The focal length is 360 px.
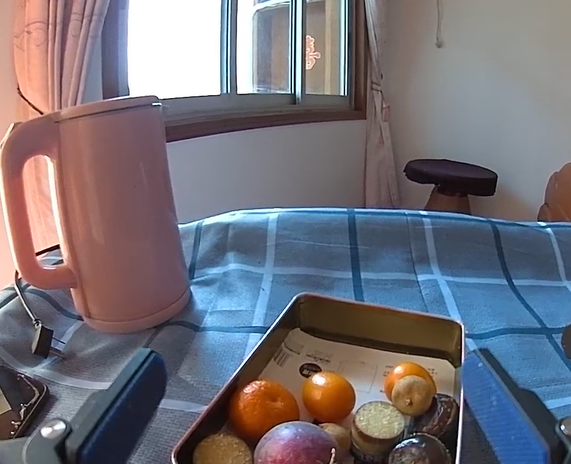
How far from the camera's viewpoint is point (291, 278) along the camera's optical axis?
0.41 m

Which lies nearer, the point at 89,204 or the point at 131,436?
the point at 131,436

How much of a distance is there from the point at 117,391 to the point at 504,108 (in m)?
2.66

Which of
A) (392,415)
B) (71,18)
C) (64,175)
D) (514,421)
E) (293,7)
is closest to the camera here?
(514,421)

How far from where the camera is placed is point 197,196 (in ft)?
4.37

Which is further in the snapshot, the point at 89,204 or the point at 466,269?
the point at 466,269

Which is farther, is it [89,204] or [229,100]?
[229,100]

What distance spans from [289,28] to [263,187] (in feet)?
2.96

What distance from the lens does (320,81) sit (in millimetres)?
2094

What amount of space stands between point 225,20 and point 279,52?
44.8 centimetres

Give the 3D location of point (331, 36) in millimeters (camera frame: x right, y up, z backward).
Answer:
(283, 1291, -2082)

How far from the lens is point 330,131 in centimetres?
204.3

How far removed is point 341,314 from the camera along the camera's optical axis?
12.21 inches

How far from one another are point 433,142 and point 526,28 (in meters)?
1.15

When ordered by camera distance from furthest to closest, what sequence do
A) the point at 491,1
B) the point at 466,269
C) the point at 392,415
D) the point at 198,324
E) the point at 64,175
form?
the point at 491,1 → the point at 466,269 → the point at 198,324 → the point at 64,175 → the point at 392,415

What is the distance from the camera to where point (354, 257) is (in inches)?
17.11

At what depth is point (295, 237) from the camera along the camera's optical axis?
453 mm

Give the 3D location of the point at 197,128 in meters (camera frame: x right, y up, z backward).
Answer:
(-0.328, 0.383, -1.259)

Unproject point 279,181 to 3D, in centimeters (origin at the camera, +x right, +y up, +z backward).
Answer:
(-2.9, 24.9, -174.0)

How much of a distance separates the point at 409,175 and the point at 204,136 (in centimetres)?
130.9

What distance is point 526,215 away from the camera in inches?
84.48

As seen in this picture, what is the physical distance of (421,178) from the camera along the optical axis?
6.604 ft

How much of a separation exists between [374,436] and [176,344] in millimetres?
205
